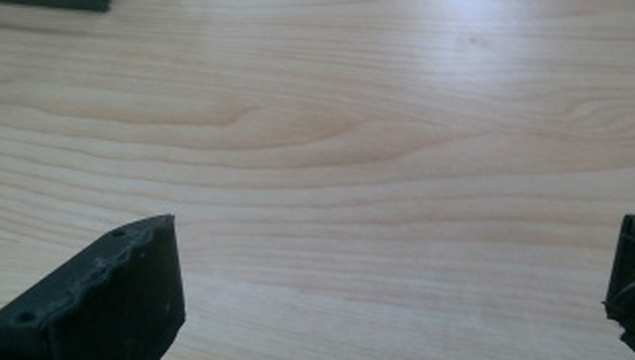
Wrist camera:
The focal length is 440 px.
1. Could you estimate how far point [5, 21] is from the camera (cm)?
27.8cm
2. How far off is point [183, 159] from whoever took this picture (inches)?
7.8in
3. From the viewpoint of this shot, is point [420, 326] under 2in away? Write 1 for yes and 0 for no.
0
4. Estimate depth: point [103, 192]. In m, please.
0.193m
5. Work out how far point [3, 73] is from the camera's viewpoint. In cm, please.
24.9cm
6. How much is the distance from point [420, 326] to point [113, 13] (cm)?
24.8cm
